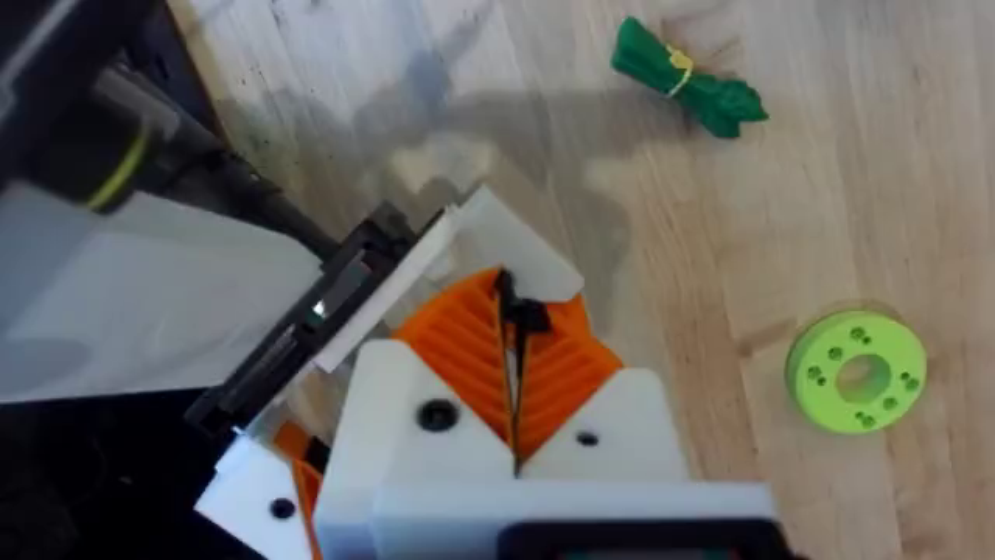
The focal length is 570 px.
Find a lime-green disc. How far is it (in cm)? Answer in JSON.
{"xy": [855, 374], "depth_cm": 40.8}
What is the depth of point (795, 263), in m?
0.389
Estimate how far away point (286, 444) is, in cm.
23.7
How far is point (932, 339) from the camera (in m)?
0.402
